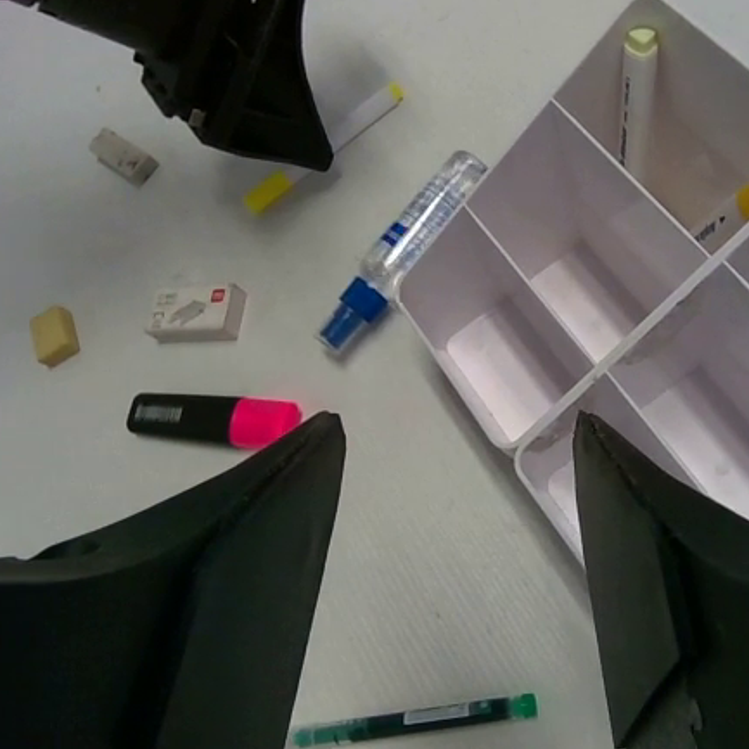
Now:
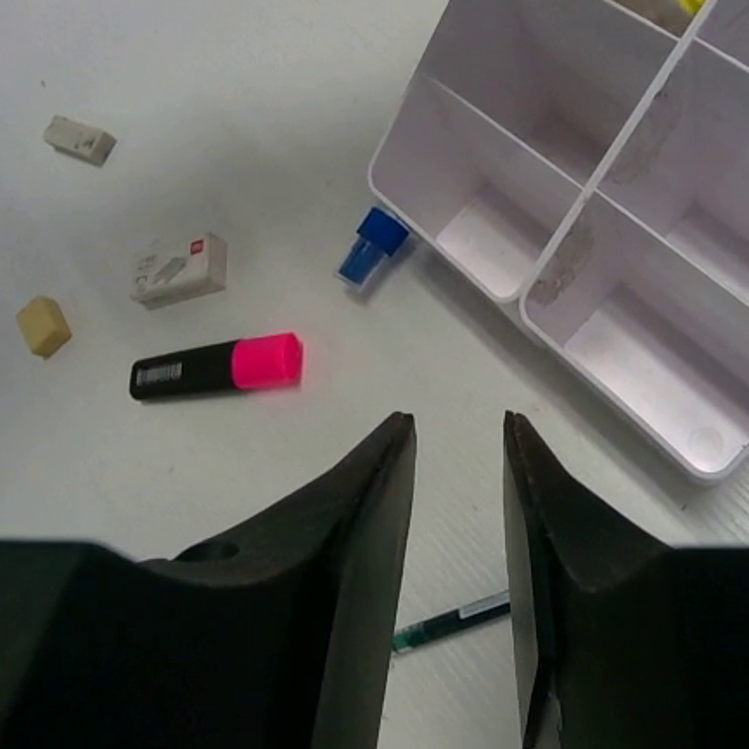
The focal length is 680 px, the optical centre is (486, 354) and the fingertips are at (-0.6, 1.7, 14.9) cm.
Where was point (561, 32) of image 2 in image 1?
[602, 197]
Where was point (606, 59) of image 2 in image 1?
[639, 235]
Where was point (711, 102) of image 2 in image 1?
[728, 311]
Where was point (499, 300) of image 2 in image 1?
[499, 445]
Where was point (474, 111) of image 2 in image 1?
[506, 258]
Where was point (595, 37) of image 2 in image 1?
[633, 217]
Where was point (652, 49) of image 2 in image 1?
[684, 256]
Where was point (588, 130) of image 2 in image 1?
[610, 267]
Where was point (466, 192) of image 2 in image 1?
[486, 301]
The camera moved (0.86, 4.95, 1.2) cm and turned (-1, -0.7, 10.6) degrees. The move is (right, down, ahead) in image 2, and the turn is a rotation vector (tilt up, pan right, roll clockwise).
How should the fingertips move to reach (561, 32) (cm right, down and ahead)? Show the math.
In image 1: (602, 197)
Lens distortion: small
Without the rotation = (602, 197) rotated by (1, 0.7, -10.6) degrees = (579, 165)
Disparity in y = 165 - 32 = 133 px
Pixels from centre = 165 - 354 = -189 px
Depth = (focal length * move down - pixels from centre * move ahead) / disparity = (680 * 4.95 - (-189) * 1.2) / 133 = (3366 - (-226.8)) / 133 = 3592.8 / 133 = 27.0 cm
Right of the camera ≈ 3.0 cm
Down from the camera ≈ -13.0 cm
From the fingertips = (right, down, depth) - fingertips = (3.0, -13.0, 27.0) - (-0.6, 1.7, 14.9) = (3.6, -14.7, 12.1) cm
Between the fingers? no
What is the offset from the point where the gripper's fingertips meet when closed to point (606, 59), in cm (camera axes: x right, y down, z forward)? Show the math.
In image 1: (639, 235)
Lens distortion: small
Without the rotation = (639, 235) rotated by (1, 0.7, -10.6) degrees = (622, 195)
Disparity in y = 195 - 59 = 136 px
Pixels from centre = 195 - 354 = -159 px
Depth = (focal length * move down - pixels from centre * move ahead) / disparity = (680 * 4.95 - (-159) * 1.2) / 136 = (3366 - (-190.8)) / 136 = 3556.8 / 136 = 26.2 cm
Right of the camera = (x - centre x) * depth / focal length = (606 - 486) * 26.2 / 680 = 4.6 cm
Down from the camera = (y - centre y) * depth / focal length = (59 - 354) * 26.2 / 680 = -11.4 cm
From the fingertips = (right, down, depth) - fingertips = (4.6, -11.4, 26.2) - (-0.6, 1.7, 14.9) = (5.2, -13.1, 11.3) cm
Between the fingers? no
